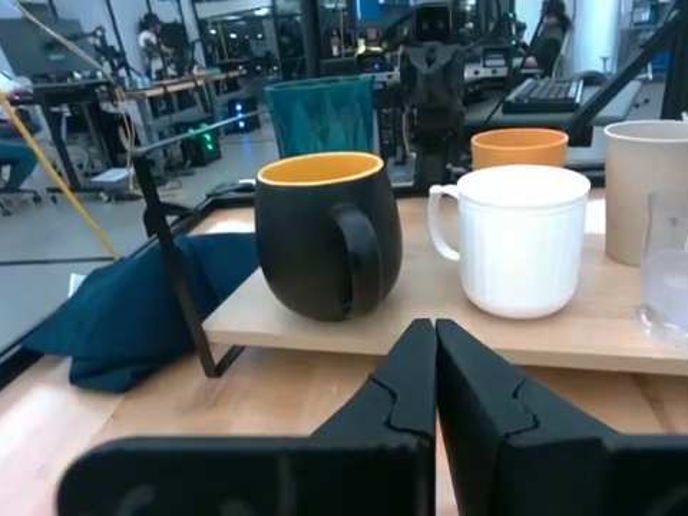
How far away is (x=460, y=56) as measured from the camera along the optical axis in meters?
0.507

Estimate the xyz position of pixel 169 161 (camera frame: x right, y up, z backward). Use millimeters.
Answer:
(-1856, 1040, -5205)

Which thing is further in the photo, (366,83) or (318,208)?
(366,83)

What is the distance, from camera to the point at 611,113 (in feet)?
2.701

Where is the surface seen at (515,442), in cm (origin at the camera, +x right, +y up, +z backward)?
(2.1, -2.3, -5.4)

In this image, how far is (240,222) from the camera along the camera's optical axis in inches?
28.20

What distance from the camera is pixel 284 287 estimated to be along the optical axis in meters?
0.325

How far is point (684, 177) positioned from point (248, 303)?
0.346 m

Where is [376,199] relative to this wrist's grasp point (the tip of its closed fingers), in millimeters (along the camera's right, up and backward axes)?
(0, 58, -194)

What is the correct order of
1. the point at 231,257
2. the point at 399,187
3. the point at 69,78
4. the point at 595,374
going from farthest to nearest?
1. the point at 69,78
2. the point at 399,187
3. the point at 231,257
4. the point at 595,374

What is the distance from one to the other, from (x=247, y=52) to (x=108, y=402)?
18.448 feet

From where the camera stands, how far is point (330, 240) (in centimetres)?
29.3

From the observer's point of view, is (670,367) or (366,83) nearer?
(670,367)

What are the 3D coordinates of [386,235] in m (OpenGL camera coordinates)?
(0.029, 0.015, -0.308)

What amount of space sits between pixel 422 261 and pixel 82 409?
0.964 feet

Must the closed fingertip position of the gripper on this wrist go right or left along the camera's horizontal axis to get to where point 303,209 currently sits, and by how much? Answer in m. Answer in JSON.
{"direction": "left", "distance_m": 0.046}

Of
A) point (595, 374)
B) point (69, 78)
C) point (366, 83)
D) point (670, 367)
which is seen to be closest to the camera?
point (670, 367)

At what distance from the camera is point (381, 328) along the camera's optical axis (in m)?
0.329

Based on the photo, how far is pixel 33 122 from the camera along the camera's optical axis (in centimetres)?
430.8

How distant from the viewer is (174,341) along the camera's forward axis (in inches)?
15.53

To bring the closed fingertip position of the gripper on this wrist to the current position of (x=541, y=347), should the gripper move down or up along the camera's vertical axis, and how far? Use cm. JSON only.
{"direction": "down", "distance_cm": 3.7}

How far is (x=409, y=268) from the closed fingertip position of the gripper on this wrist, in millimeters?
304

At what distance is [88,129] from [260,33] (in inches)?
81.19

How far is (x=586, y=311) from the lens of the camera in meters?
0.312

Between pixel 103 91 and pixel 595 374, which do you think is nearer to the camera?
pixel 595 374

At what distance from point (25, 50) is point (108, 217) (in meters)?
1.514

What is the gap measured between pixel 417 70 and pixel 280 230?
0.287 meters
